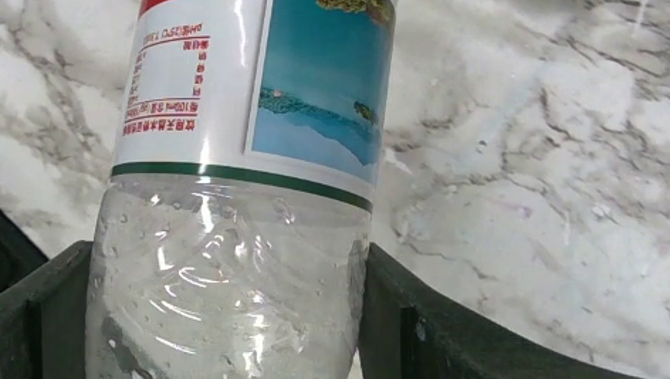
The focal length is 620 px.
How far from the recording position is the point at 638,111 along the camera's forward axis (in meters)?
0.304

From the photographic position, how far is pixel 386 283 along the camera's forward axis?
11.6 centimetres

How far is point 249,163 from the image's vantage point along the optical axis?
4.42 inches

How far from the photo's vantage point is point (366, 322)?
0.130m

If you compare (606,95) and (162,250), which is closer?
(162,250)

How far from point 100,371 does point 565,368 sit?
0.273 ft

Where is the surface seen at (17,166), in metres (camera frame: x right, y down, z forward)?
(-0.204, -0.014, 0.372)

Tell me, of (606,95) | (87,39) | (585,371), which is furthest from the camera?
(87,39)

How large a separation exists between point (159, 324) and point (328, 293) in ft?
0.106

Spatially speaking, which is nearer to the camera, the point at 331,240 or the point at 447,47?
the point at 331,240

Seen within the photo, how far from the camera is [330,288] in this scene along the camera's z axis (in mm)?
119

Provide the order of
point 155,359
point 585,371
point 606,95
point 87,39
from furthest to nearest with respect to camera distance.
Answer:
point 87,39, point 606,95, point 155,359, point 585,371

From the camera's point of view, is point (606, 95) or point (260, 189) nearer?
point (260, 189)

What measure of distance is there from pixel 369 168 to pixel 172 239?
0.140 feet

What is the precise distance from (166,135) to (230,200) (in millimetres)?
18

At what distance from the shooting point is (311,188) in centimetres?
11.6

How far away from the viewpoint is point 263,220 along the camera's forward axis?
0.113m

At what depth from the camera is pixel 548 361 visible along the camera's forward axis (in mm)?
83

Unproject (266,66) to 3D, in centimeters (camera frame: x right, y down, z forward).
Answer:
(-1.3, -2.3, 11.5)

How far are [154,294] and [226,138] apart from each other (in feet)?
0.105

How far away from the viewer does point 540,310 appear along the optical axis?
0.308 metres

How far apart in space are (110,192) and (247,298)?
0.127 ft

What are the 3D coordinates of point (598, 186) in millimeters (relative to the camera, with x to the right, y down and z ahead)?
(122, -1, 306)
